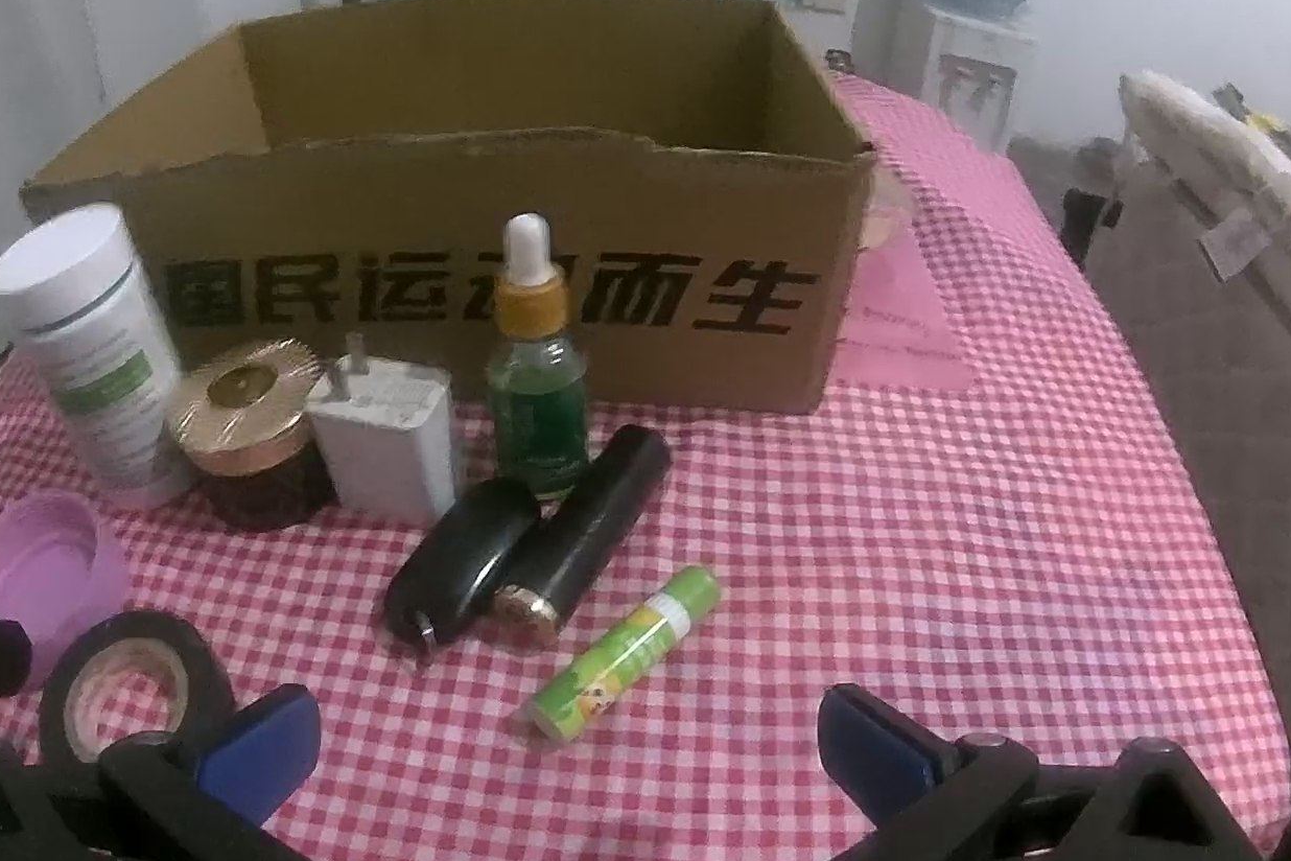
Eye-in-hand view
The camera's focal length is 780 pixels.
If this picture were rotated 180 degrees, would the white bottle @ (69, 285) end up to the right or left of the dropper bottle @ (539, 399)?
right

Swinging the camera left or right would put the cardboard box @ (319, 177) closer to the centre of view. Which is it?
left

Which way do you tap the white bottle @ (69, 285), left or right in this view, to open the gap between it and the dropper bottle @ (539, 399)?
left

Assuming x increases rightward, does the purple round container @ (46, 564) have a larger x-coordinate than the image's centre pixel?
no

